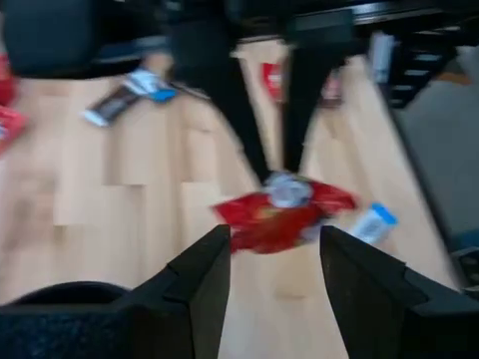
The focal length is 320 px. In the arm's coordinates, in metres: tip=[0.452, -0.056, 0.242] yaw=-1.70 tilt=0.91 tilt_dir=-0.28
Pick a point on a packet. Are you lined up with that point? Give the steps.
Packet: at (285, 211)
Where the gripper would land if it went straight down: (268, 251)
Error right in the picture ~ 0.007 m
Error up in the picture ~ 0.015 m
Picture right, in the arm's axes = (cos(yaw), sin(yaw)) = (cos(-1.70), sin(-1.70)) = (-0.129, -0.992)
Picture up, in the arm's axes = (-sin(yaw), cos(yaw)) = (0.992, -0.129)
Move = error right * picture right + error up * picture up = 0.007 * (-0.129, -0.992) + 0.015 * (0.992, -0.129) = (0.014, -0.009) m
New position = tip + move = (0.452, -0.056) + (0.014, -0.009) = (0.466, -0.065) m
Length of the move = sqrt(0.014**2 + (-0.009)**2) = 0.017 m
Lined up (within 0.02 m)? 0.017 < 0.02, so yes
